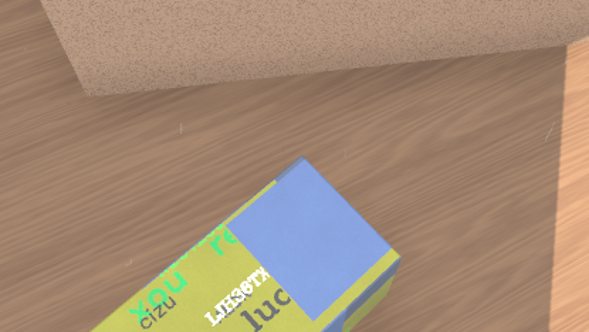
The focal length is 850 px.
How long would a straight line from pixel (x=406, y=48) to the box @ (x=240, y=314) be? About 18.7cm
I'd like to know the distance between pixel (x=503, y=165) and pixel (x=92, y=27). About 22.7cm
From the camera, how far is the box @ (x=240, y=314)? About 36.2cm
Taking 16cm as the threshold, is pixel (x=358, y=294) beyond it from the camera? Yes
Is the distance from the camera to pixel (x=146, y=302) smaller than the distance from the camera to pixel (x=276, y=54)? Yes
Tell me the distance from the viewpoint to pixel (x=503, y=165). About 46.4cm
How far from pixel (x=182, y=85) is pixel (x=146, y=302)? About 15.4cm
